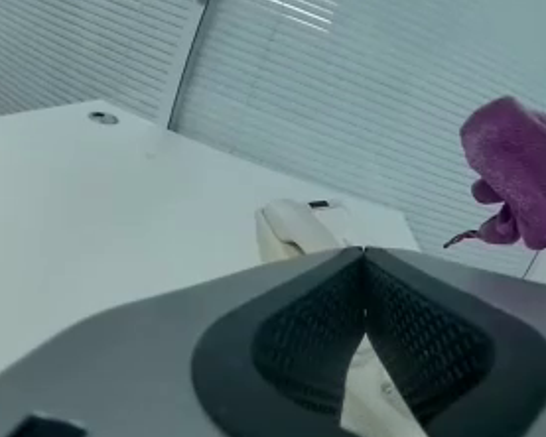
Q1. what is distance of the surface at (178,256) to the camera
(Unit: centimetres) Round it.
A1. 40 cm

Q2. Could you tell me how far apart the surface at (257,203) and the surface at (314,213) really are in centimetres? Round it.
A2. 16 cm

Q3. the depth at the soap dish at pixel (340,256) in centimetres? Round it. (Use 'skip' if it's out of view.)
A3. skip

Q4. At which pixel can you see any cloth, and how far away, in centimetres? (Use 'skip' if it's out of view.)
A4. (531,174), 12 cm

